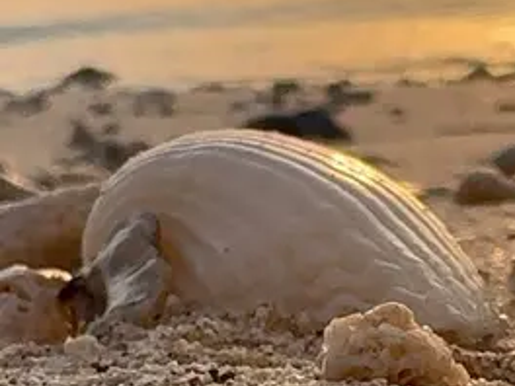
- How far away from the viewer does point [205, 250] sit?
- 11.9 inches
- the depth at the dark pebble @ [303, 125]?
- 21.3 inches
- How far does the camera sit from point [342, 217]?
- 11.8 inches
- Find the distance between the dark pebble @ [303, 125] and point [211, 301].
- 9.8 inches
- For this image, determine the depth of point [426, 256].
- 11.8 inches
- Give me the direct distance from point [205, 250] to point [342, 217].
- 0.8 inches
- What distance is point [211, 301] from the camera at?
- 11.8 inches
